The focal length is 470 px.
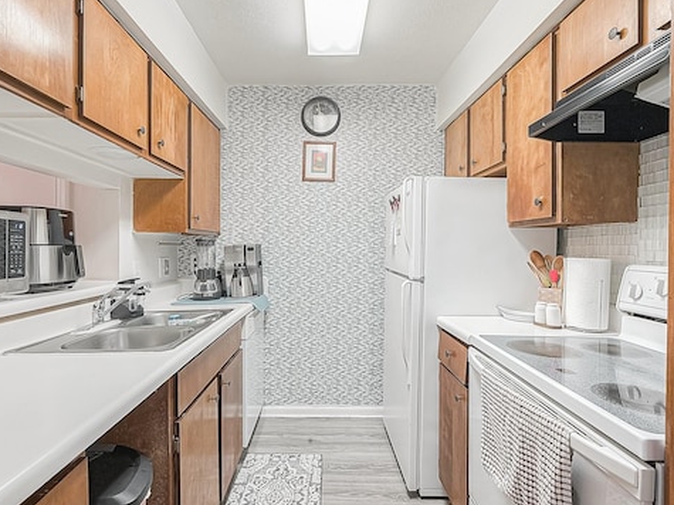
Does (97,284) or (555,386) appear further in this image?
(97,284)

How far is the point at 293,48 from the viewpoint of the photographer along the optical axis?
2805 mm

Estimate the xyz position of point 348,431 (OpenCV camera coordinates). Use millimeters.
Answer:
(74, 1202, 3137)

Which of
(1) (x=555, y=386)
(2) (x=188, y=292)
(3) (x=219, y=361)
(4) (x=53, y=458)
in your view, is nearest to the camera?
(4) (x=53, y=458)

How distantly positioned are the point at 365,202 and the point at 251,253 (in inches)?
35.0

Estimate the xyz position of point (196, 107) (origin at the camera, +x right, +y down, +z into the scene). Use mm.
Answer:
(-840, -866, 2810)

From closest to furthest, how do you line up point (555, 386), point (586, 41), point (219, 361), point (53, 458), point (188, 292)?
point (53, 458) → point (555, 386) → point (586, 41) → point (219, 361) → point (188, 292)

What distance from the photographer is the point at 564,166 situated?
1.84 meters

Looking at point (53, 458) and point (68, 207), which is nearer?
point (53, 458)

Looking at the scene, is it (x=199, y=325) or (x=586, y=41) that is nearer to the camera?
(x=586, y=41)

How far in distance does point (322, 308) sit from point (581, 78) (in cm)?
222

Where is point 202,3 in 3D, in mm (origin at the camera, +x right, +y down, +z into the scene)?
(-657, -1209, 2302)

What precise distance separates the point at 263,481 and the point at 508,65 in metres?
2.39

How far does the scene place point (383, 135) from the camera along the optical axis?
11.2ft

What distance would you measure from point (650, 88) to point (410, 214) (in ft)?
3.90

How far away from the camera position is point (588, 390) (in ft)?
3.61

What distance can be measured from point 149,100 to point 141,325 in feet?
3.31

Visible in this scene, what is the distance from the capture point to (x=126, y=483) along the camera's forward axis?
1.14m

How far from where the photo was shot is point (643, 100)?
1410 mm

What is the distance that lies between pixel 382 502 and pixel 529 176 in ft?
5.40

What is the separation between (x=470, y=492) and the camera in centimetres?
173

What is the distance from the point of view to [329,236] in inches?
134

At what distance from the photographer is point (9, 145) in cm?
158
